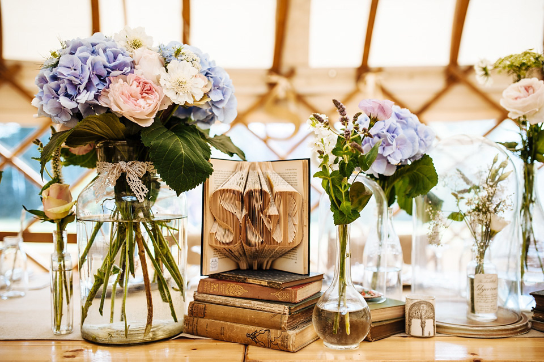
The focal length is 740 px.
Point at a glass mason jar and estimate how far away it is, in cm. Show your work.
Position in the image: (131, 251)
Endpoints: (126, 141), (134, 343)
Span in pixels = √((134 - 126)² + (343 - 141)²) = 202 px
True span ≈ 33.7 cm
Depth = focal length · true span / span in pixels = 740 · 33.7 / 202 = 123.5 cm
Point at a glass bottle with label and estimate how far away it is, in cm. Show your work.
Position in the image: (481, 289)
Endpoints: (477, 254), (483, 320)
Span in pixels = √((483 - 477)² + (320 - 254)²) = 66 px
True span ≈ 11.8 cm
Depth = focal length · true span / span in pixels = 740 · 11.8 / 66 = 132.3 cm
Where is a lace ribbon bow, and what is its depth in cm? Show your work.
Position in the image: (116, 171)
Endpoints: (96, 179), (156, 171)
Span in pixels = √((156 - 96)² + (179 - 171)²) = 61 px
True span ≈ 9.8 cm
Depth = focal length · true span / span in pixels = 740 · 9.8 / 61 = 118.9 cm
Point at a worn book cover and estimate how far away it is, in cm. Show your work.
Position in the image: (252, 333)
Endpoints: (183, 327), (315, 339)
Span in pixels = √((315 - 183)² + (339 - 327)²) = 133 px
True span ≈ 21.8 cm
Depth = focal length · true span / span in pixels = 740 · 21.8 / 133 = 121.3 cm
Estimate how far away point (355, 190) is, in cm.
115.8
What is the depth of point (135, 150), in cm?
125.1
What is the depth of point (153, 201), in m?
1.25
